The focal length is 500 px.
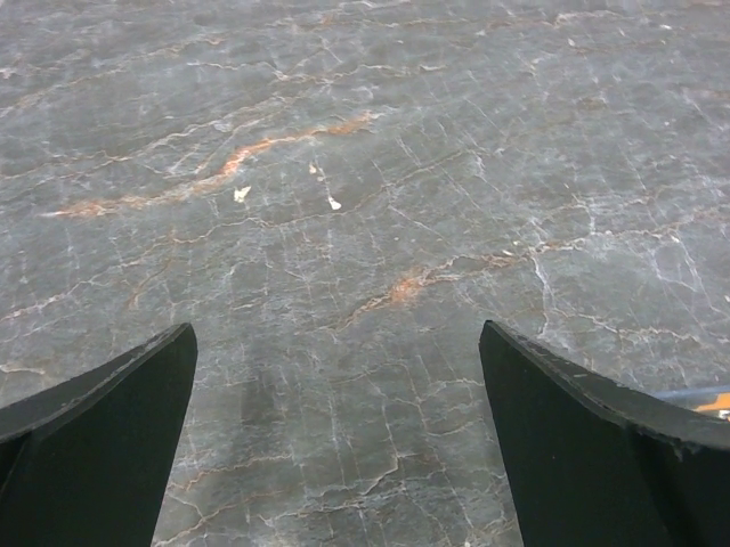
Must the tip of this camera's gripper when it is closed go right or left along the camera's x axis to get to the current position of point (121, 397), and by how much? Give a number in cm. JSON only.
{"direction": "left", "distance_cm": 4.1}

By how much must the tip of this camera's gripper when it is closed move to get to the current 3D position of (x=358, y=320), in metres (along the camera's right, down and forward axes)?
(0.005, 0.002, 0.068)

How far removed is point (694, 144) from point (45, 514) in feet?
1.010

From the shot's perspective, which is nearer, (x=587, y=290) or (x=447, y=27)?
(x=587, y=290)

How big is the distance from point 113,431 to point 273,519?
10.9 centimetres

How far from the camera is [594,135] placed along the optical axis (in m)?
0.265

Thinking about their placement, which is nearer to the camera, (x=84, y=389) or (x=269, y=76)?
(x=84, y=389)

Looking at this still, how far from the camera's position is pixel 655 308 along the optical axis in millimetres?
220

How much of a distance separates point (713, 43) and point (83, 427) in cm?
36.7

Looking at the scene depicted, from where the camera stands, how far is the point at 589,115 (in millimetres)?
271

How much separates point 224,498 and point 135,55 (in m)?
0.259

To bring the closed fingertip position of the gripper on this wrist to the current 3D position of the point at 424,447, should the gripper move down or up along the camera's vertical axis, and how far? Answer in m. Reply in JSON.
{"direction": "down", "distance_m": 0.049}

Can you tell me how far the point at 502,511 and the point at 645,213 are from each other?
0.510ft

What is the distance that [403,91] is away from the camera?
10.98 inches

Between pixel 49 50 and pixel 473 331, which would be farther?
pixel 49 50

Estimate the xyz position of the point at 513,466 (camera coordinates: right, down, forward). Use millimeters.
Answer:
(37, 49, 125)

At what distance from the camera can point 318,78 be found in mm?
284

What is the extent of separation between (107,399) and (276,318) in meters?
0.127

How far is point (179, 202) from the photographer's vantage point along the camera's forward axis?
245 mm

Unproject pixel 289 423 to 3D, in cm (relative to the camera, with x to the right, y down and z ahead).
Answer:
(-3.1, 6.0, 19.7)

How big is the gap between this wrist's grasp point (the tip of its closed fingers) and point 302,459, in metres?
0.070

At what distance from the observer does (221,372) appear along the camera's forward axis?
0.677 feet

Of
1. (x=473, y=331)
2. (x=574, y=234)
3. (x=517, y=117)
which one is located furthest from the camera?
(x=517, y=117)

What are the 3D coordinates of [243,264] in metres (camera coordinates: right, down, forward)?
(-0.057, -0.004, 0.229)

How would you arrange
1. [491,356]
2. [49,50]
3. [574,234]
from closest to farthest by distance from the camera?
[491,356], [574,234], [49,50]

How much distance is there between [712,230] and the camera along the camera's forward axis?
23.8 centimetres

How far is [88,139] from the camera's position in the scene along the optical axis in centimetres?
26.4
